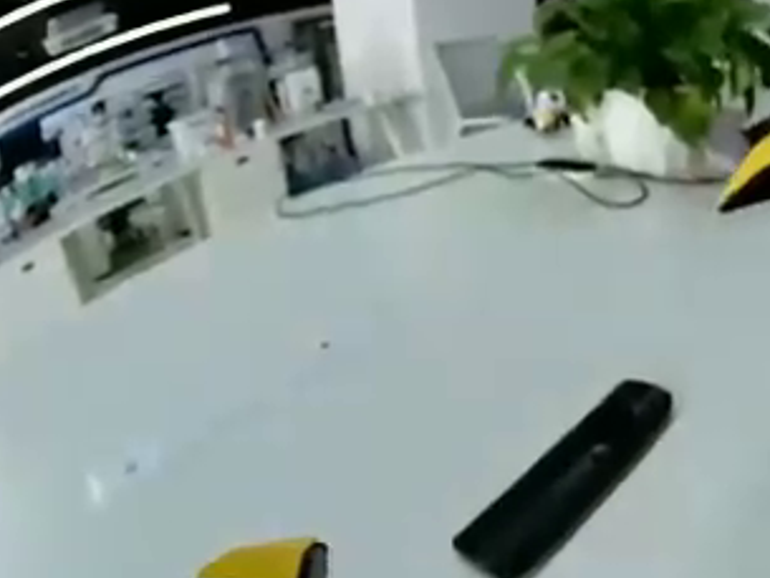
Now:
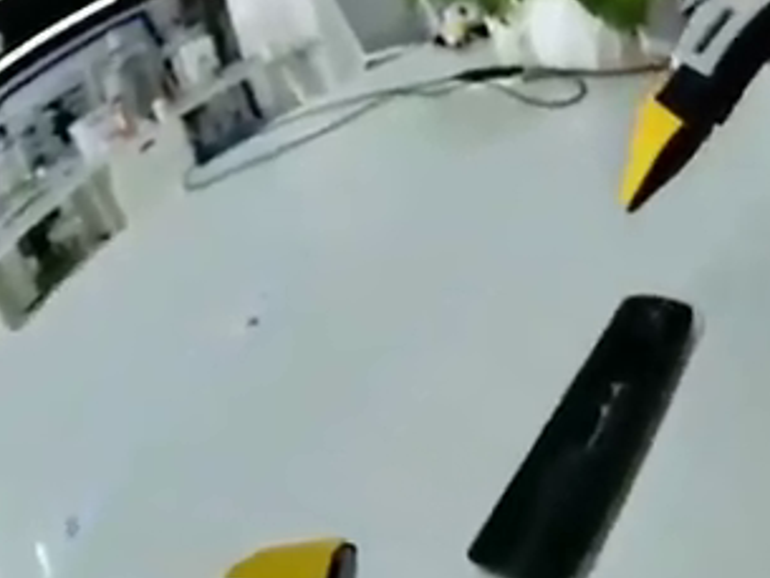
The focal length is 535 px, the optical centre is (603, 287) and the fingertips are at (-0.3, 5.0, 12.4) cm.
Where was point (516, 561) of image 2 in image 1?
[490, 552]
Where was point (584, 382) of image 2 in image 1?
[575, 437]
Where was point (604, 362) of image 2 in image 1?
[595, 424]
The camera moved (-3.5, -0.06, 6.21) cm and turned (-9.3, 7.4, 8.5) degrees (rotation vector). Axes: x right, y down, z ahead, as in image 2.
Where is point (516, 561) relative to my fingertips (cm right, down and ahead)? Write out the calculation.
In image 1: (490, 552)
Lens distortion: too large to triangulate
Estimated depth: about 16.1 cm
Right of the camera: about -2.9 cm
Down from the camera: about 9.2 cm
From the fingertips = (right, down, depth) - fingertips = (-2.9, 9.2, 16.1) - (-0.3, 5.0, 12.4) = (-2.6, 4.2, 3.7) cm
Would the fingertips close on that exact spot? no
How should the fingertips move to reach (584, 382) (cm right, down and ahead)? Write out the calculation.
In image 1: (575, 437)
Lens distortion: small
Without the rotation = (575, 437) rotated by (9.3, -7.4, -8.5) degrees = (523, 356)
Parallax in x = 523 - 584 = -61 px
Pixels from centre = 523 - 603 = -80 px
Depth = (focal length * move right - pixels from centre * move ahead) / parallax = (535 * (-3.5) - (-80) * 6.21) / (-61) = (-1872.5 - (-496.8)) / (-61) = -1375.7 / (-61) = 22.6 cm
Right of the camera = (x - centre x) * depth / focal length = (584 - 603) * 22.6 / 535 = -0.8 cm
Down from the camera = (y - centre y) * depth / focal length = (382 - 287) * 22.6 / 535 = 4.0 cm
From the fingertips = (right, down, depth) - fingertips = (-0.8, 4.0, 22.6) - (-0.3, 5.0, 12.4) = (-0.5, -1.0, 10.2) cm
Would the fingertips close on that exact spot? no
